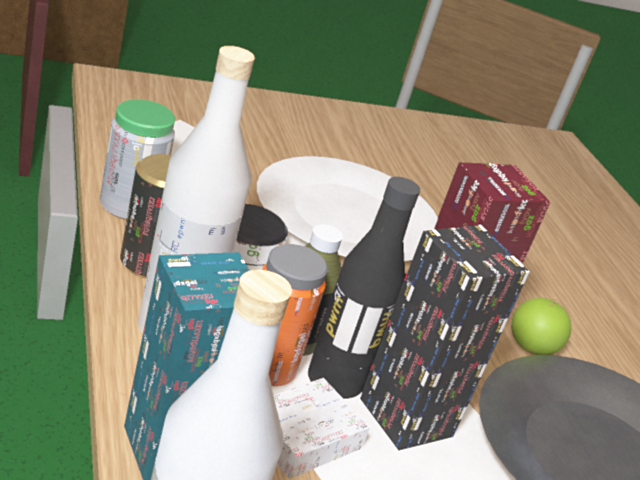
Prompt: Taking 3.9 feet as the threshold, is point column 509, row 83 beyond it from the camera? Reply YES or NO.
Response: YES

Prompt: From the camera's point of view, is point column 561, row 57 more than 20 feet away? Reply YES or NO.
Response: NO

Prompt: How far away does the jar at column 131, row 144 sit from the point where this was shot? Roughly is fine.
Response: roughly 3 feet

